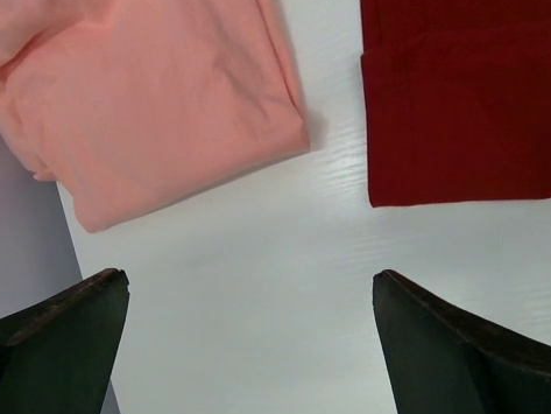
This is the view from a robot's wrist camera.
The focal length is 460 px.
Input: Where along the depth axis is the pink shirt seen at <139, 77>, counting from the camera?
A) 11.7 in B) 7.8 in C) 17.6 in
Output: A)
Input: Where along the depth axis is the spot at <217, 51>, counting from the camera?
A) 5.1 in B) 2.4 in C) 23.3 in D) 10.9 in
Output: D)
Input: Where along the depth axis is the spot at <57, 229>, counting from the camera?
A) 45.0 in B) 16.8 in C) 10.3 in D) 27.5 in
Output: B)
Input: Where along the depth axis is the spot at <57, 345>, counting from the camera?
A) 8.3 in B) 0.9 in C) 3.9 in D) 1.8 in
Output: C)
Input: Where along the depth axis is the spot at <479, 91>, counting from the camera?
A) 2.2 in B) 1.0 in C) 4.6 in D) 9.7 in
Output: D)
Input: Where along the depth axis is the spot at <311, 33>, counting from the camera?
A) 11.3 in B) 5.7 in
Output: A)
